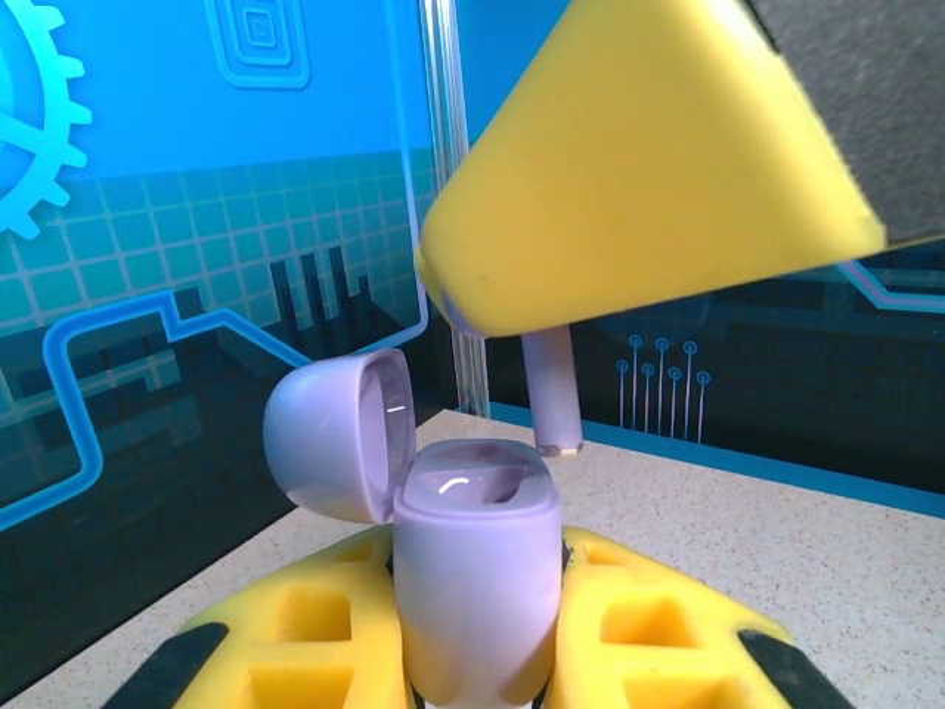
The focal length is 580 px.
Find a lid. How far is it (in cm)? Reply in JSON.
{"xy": [328, 435], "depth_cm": 6.4}
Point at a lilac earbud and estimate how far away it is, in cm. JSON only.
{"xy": [554, 390], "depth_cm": 7.0}
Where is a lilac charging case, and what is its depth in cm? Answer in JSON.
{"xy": [473, 578], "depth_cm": 6.0}
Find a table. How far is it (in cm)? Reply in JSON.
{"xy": [827, 548], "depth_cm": 55.6}
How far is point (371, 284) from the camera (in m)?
0.770
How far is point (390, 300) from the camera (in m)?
0.806
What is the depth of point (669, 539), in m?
0.591
